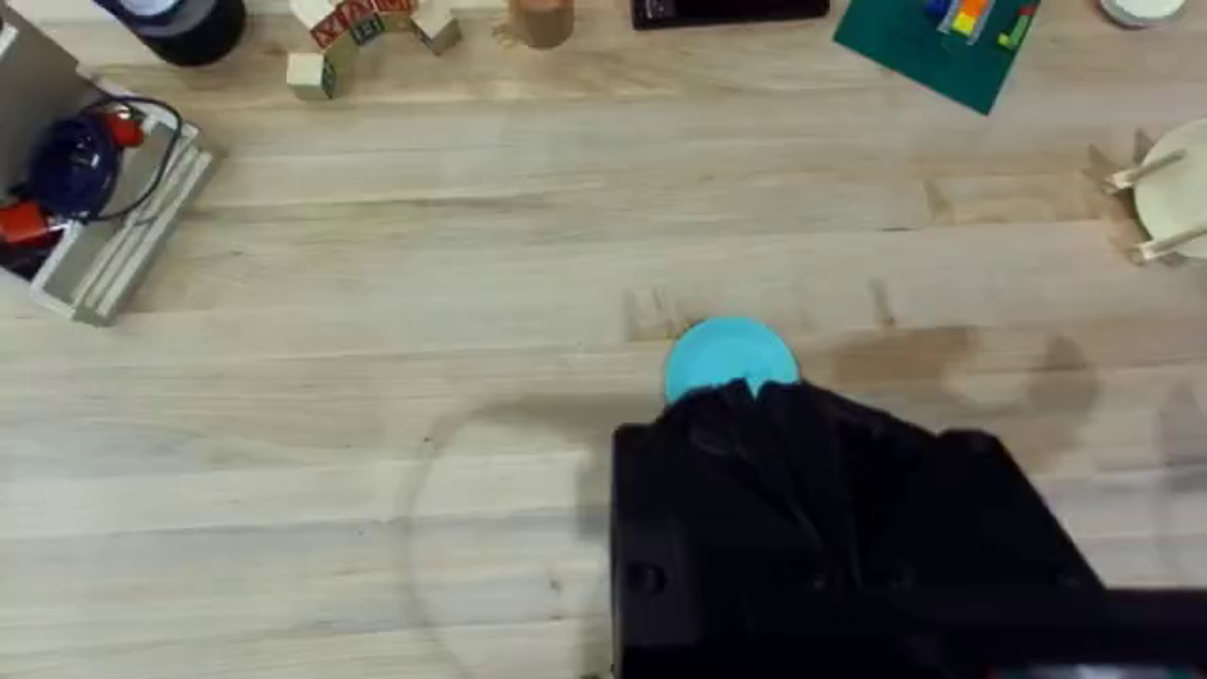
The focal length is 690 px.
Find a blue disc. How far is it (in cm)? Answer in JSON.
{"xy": [730, 349], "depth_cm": 59.7}
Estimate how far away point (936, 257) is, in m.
0.619
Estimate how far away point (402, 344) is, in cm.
59.6
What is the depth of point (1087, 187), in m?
0.632
